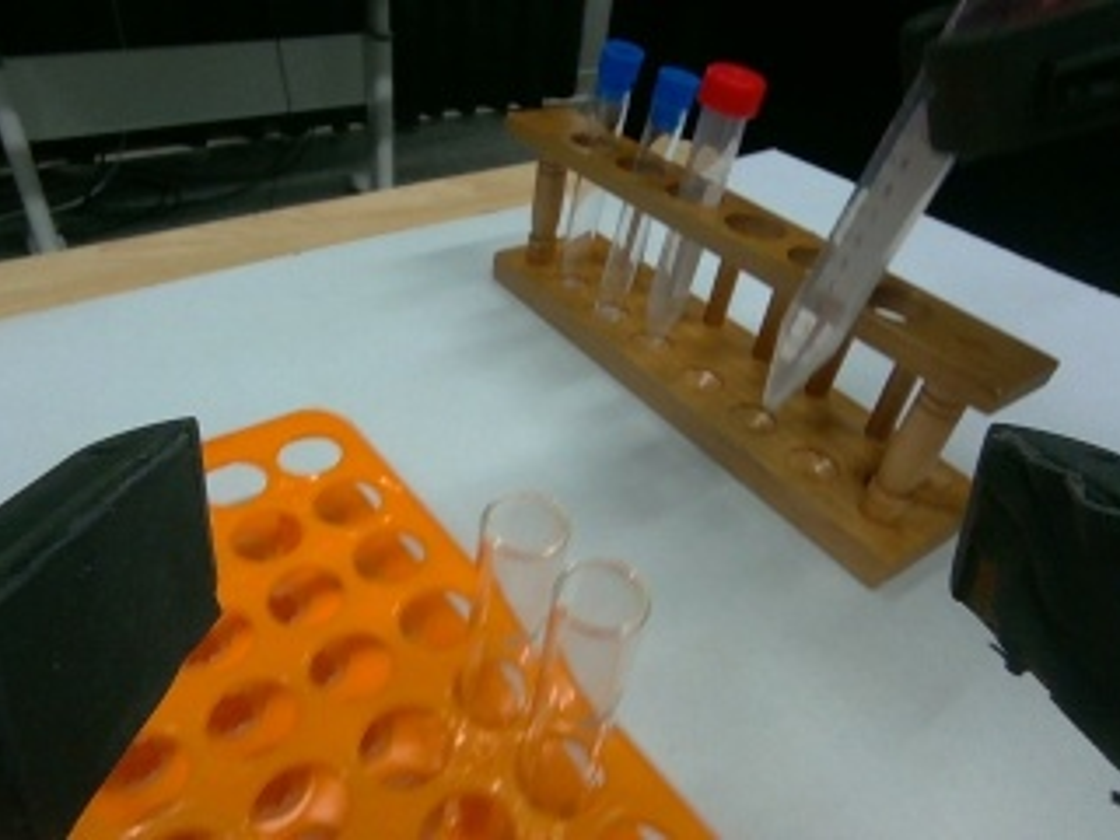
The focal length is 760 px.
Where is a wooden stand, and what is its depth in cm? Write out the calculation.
Location: (838, 463)
Edges: (679, 428), (791, 226)
Apparent span = √((791 − 679)² + (428 − 226)²) = 231 px
Physical span ≈ 8.8 cm
Depth = focal length × physical span ÷ apparent span = 760 × 8.8 ÷ 231 = 29.0 cm
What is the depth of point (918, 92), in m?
0.163
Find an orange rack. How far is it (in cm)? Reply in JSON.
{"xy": [292, 743], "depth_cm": 15.0}
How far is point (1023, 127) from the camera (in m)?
0.150
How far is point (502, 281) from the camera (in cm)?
39.6
